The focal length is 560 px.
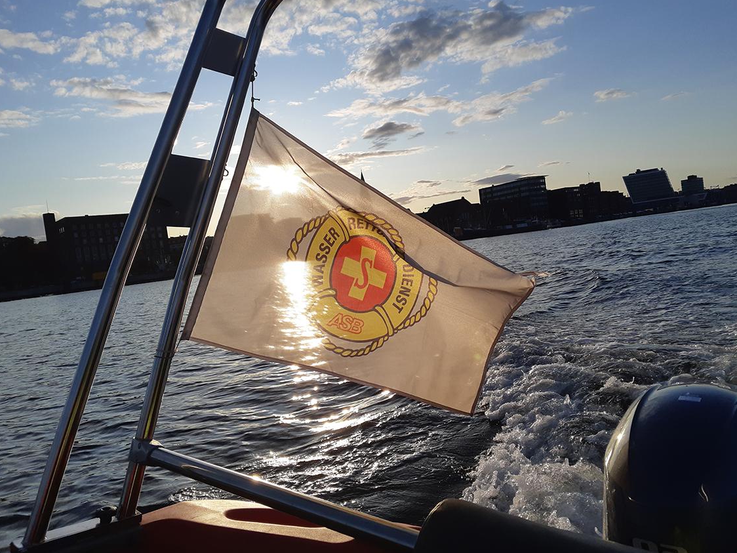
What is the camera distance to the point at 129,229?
6.14ft

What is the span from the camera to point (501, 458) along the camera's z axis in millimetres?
5421

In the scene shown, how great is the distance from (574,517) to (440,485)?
1428mm

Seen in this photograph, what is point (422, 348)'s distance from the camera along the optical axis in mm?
2746

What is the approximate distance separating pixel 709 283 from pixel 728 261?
18.3 ft

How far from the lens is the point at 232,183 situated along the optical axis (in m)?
2.46

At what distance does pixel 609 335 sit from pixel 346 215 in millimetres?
9098

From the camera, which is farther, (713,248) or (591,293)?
(713,248)

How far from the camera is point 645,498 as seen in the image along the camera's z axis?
6.37 ft

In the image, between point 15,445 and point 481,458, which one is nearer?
point 481,458

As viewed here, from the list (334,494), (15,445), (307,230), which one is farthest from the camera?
(15,445)

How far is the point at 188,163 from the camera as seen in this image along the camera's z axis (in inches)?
77.1

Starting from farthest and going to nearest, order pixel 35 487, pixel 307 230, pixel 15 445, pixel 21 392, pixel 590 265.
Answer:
pixel 590 265
pixel 21 392
pixel 15 445
pixel 35 487
pixel 307 230

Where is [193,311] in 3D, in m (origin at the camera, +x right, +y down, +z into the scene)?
(-0.77, 0.16, 2.45)

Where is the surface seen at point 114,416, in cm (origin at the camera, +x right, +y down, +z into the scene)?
(-432, 237, 945)

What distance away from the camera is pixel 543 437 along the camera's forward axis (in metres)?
5.76

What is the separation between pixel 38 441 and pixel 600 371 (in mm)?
8482

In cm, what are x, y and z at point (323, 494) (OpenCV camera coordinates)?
(-42, 206, 526)

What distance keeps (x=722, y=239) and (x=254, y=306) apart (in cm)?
3499

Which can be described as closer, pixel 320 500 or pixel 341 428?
pixel 320 500

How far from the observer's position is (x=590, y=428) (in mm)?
5714

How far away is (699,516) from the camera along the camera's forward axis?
6.06 ft

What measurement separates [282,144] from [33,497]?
6.07m
